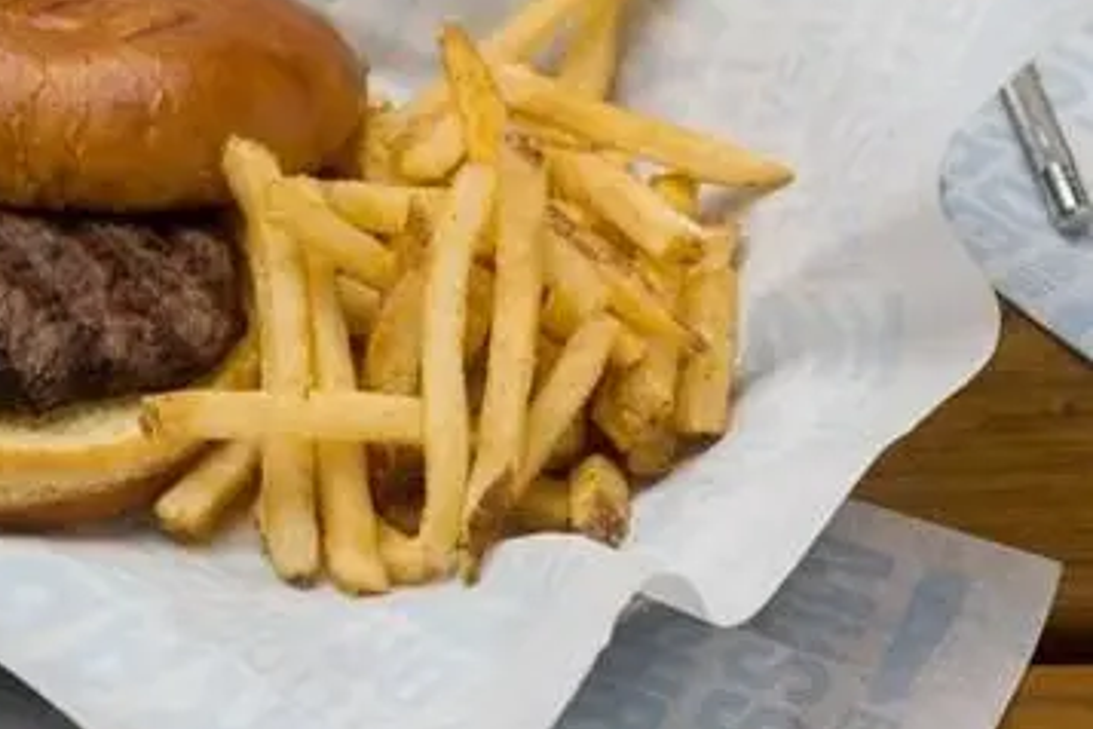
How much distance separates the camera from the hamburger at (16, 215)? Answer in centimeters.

83.6

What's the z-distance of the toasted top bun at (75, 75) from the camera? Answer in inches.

33.1

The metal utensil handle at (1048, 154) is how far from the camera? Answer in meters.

0.933

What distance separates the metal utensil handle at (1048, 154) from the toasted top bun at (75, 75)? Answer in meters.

0.228

